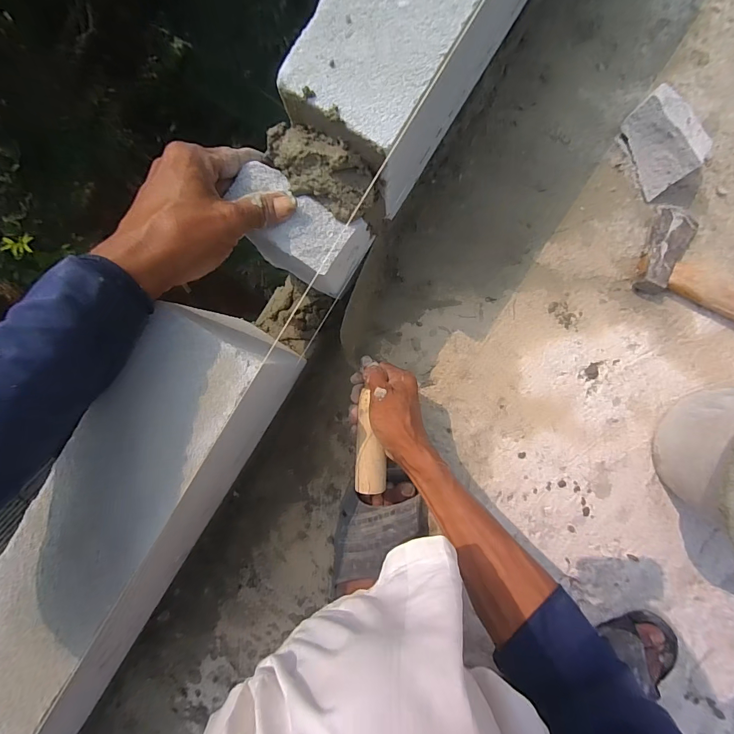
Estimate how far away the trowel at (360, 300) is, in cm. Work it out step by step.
Opposite edges: (376, 235), (375, 504)
Physical span ≈ 32.1 cm
Apparent span = sqrt((376 - 375)^2 + (504 - 235)^2) = 269 px
Focal length ≈ 380 px
Distance from the camera = focal length * physical span / apparent span = 380 * 32.1 / 269 = 45.3 cm
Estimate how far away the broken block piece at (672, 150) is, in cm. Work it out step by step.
Opposite edges: (640, 190), (711, 139)
Physical span ≈ 11.0 cm
Apparent span = sqrt((711 - 640)^2 + (190 - 139)^2) = 87 px
Distance from the camera = focal length * physical span / apparent span = 380 * 11.0 / 87 = 48.0 cm
